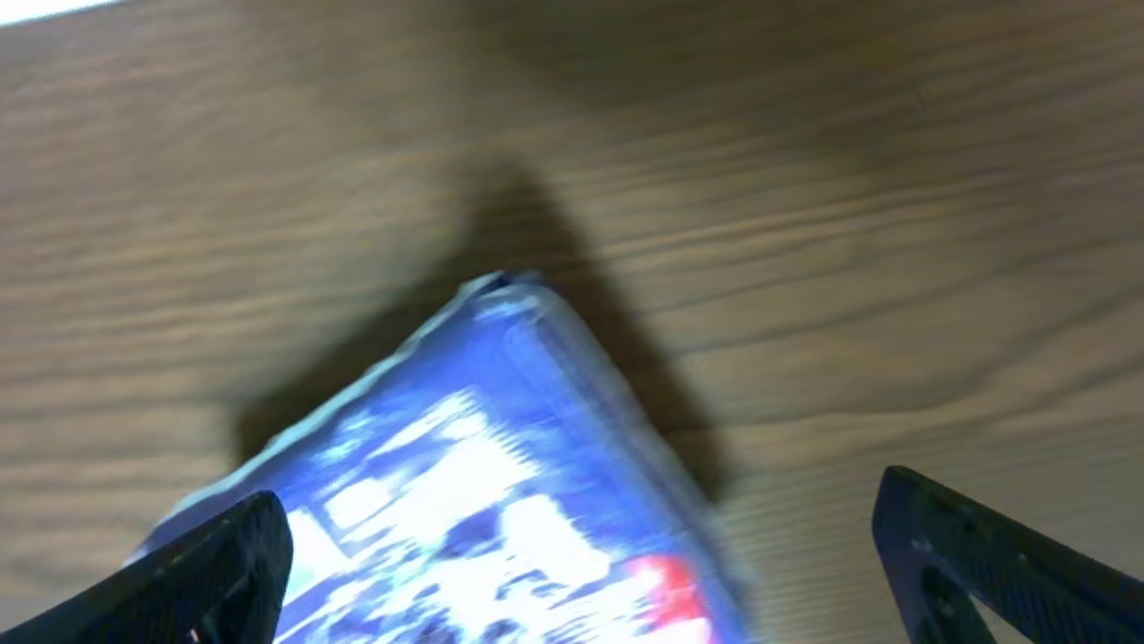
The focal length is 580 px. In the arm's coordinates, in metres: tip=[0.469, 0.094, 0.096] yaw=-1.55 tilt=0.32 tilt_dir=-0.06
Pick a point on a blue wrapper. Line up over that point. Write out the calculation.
Blue wrapper: pixel (478, 482)
Going straight down, the gripper lands at: (562, 428)
Gap right in the image ≈ -0.022 m
Gap up in the image ≈ -0.016 m
Image right, in the arm's axes = (cos(yaw), sin(yaw)) = (cos(-1.55), sin(-1.55)) = (0.021, -1.000)
Image up, in the arm's axes = (-sin(yaw), cos(yaw)) = (1.000, 0.021)
Move = gap right × image right + gap up × image up = -0.022 × (0.021, -1.000) + (-0.016) × (1.000, 0.021) = (-0.016, 0.022) m
New position = tip + move = (0.469, 0.094) + (-0.016, 0.022) = (0.453, 0.116) m
Length of the move = √((-0.016)² + 0.022²) = 0.027 m
Lined up already (within 0.02 m)? 0.027 ≥ 0.02, so no
